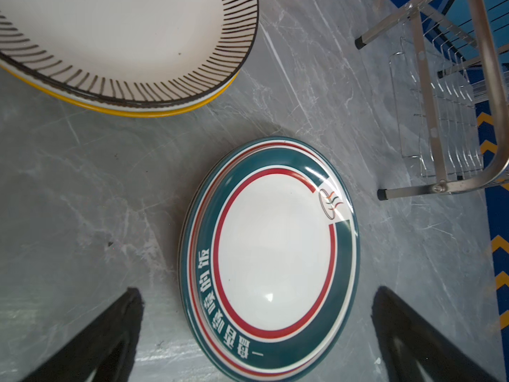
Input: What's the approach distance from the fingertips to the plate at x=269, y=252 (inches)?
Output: roughly 4 inches
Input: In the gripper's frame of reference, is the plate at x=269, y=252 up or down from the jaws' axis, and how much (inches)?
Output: 3 inches down
